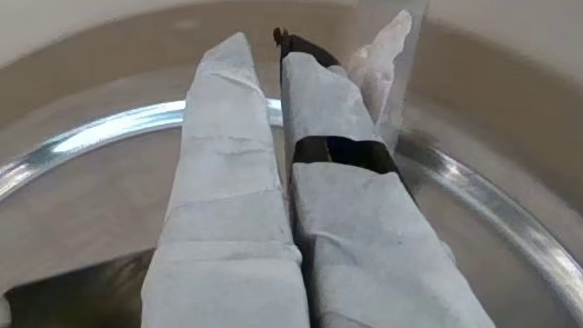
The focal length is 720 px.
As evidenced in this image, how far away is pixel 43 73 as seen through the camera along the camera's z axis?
0.789 ft

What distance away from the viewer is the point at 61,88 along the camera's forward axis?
0.779ft

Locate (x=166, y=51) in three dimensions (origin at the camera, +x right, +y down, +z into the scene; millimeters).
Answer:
(-44, -39, 242)

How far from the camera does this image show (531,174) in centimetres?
22.3

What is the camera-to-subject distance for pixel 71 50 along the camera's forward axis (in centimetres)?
24.4

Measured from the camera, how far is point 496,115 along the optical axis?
0.232m

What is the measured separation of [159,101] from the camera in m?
0.233

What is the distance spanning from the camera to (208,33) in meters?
0.245

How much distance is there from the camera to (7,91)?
23.8cm

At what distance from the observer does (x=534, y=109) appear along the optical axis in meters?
0.233

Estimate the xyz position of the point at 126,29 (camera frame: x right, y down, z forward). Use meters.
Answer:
(-0.059, -0.048, 0.247)

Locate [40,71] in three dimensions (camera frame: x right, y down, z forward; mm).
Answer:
(-88, -32, 240)
